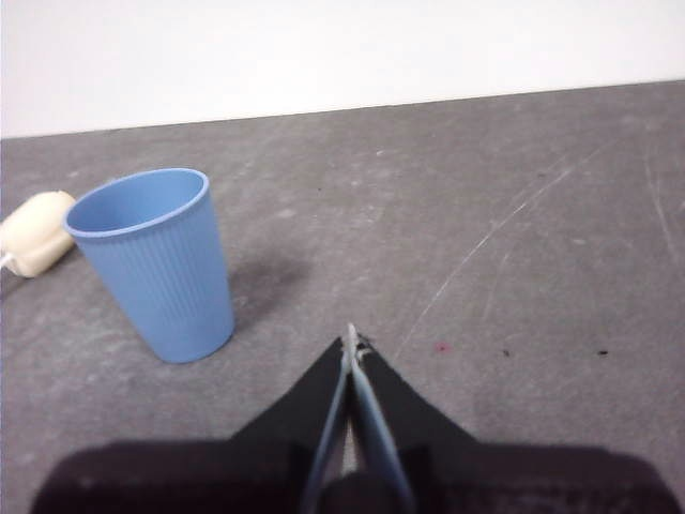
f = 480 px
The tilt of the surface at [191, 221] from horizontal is 85 deg.
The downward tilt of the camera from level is 33 deg.
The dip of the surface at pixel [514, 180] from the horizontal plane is 0 deg.
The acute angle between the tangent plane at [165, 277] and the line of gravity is 7 deg.
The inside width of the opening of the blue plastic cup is 7.7 centimetres.
